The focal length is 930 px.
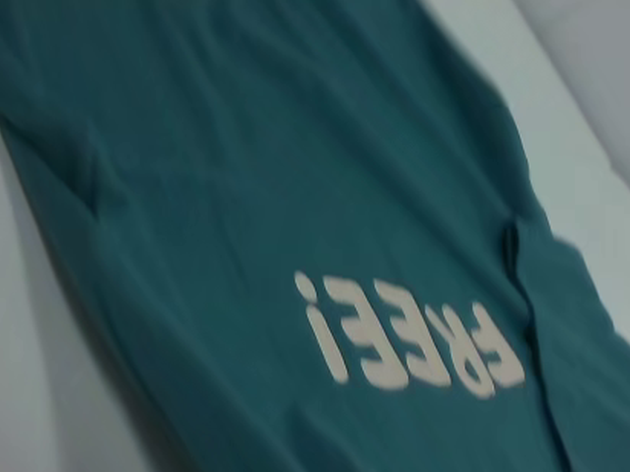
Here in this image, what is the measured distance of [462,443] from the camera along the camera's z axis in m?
0.411

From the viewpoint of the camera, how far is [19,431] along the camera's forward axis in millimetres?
241

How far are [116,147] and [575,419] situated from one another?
0.960 feet

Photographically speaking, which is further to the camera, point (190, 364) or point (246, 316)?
point (246, 316)

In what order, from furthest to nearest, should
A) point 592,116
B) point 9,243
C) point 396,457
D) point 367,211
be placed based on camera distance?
1. point 592,116
2. point 367,211
3. point 396,457
4. point 9,243

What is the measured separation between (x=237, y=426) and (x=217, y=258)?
0.089 m

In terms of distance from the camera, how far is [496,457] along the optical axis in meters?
0.426

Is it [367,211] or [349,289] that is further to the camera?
[367,211]

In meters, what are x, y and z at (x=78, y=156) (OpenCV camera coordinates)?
(-0.080, -0.027, 0.313)

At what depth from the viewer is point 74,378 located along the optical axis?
0.267 metres

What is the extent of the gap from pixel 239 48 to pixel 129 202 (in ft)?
0.574

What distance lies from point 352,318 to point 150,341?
13.3 cm

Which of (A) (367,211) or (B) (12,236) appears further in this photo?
(A) (367,211)

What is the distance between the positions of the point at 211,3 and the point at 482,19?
52.7 cm

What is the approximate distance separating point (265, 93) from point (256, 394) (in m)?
0.194

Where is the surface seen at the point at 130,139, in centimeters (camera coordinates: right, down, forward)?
(-7.0, -3.7, 35.5)

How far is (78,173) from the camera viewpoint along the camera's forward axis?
31.1 cm

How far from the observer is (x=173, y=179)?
36.1 cm

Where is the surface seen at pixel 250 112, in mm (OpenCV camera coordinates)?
(-31, -59, 444)

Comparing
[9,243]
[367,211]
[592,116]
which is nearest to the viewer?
[9,243]

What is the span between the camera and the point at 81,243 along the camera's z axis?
291 mm

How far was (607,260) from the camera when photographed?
0.771m

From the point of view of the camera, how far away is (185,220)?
35.6 cm
